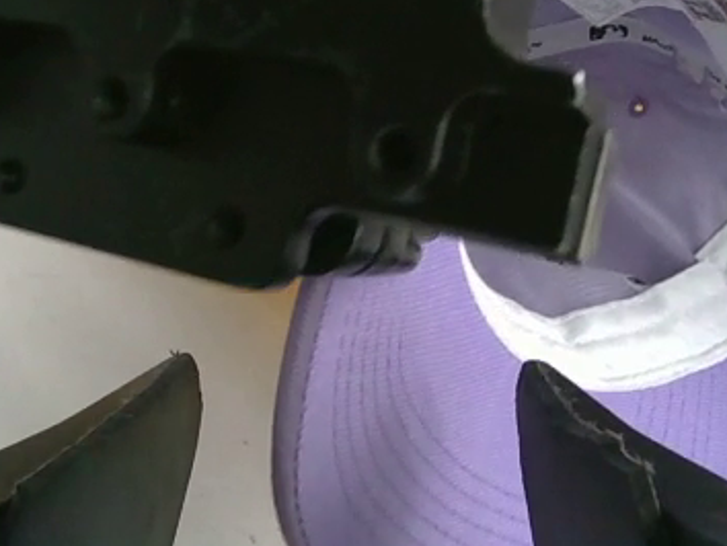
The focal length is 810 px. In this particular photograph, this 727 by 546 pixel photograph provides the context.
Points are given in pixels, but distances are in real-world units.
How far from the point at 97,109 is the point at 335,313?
0.09 meters

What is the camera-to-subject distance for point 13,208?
6.3 cm

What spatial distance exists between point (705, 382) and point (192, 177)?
209mm

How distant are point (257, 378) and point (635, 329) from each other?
23.7 cm

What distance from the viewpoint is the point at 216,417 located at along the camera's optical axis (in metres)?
0.41

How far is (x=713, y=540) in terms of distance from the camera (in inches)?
2.63

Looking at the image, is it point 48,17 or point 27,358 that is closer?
point 48,17

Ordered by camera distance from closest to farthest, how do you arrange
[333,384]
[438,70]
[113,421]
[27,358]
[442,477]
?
[438,70] < [113,421] < [333,384] < [442,477] < [27,358]

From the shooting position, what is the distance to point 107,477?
10.3 centimetres

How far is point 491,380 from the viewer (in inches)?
7.29

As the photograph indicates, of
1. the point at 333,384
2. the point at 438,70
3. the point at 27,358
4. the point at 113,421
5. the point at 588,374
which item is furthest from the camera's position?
the point at 27,358

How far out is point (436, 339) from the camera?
167 mm

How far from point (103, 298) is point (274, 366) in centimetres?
9.5

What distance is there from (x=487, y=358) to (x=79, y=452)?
108 millimetres

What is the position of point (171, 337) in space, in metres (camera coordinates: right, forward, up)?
(-0.100, 0.423, -0.034)

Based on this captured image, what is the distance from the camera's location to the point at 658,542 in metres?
0.07

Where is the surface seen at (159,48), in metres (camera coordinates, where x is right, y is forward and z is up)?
(-0.013, 0.052, 0.014)

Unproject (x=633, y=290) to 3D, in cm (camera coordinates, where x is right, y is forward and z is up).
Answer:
(8.6, 25.2, -0.6)

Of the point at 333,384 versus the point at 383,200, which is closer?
the point at 383,200

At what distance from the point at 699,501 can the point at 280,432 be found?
71mm

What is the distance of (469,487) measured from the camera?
0.17 meters

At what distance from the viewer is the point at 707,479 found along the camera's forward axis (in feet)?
0.29
